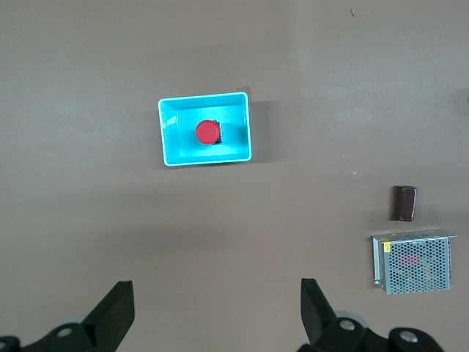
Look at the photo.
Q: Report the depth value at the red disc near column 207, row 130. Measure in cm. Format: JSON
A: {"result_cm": 44.2}
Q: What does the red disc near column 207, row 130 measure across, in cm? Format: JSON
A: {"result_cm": 3.8}
